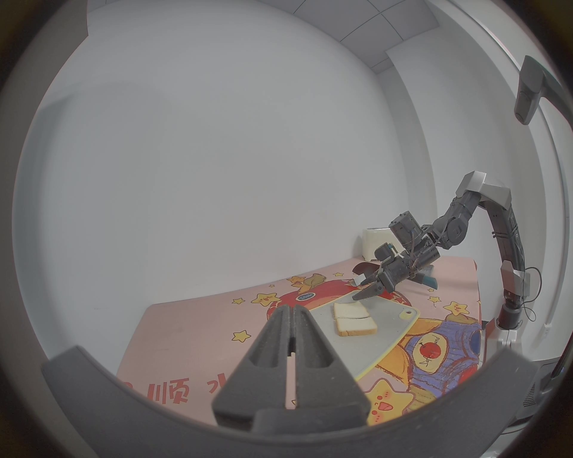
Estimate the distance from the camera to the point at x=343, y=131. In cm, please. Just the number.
80.0

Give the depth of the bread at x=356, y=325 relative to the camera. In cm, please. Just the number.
25.4

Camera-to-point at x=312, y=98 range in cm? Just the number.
68.3

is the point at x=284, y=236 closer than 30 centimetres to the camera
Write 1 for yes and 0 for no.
0

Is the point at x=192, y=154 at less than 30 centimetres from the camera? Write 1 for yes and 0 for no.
0

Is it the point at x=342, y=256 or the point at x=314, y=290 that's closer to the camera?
point at x=314, y=290

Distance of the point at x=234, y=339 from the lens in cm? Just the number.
25.2

